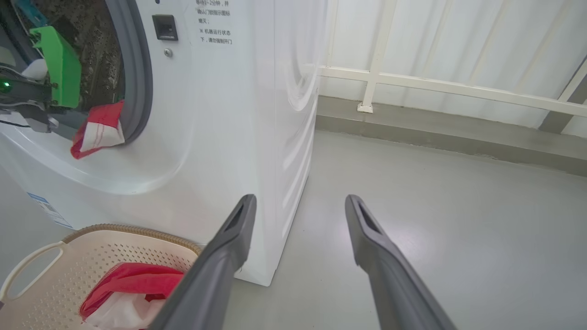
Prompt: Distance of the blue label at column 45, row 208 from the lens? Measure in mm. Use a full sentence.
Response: From the viewpoint of this photo, the blue label at column 45, row 208 is 481 millimeters away.

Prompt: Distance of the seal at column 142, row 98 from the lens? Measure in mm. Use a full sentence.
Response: From the viewpoint of this photo, the seal at column 142, row 98 is 247 millimeters away.

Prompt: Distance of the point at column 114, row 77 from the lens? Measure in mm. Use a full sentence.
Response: From the viewpoint of this photo, the point at column 114, row 77 is 264 millimeters away.

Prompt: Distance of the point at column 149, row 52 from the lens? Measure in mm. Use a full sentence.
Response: From the viewpoint of this photo, the point at column 149, row 52 is 216 millimeters away.

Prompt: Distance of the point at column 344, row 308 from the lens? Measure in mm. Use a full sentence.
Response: From the viewpoint of this photo, the point at column 344, row 308 is 412 millimeters away.

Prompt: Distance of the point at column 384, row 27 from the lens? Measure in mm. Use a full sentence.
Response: From the viewpoint of this photo, the point at column 384, row 27 is 769 millimeters away.

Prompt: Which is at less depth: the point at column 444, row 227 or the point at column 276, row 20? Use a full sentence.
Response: The nearer to the camera, of the point at column 444, row 227 and the point at column 276, row 20, is the point at column 276, row 20.

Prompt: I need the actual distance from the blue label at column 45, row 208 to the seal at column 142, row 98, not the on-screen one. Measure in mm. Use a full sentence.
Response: In the real scene, the blue label at column 45, row 208 and the seal at column 142, row 98 are separated by 484 millimeters, point to point.

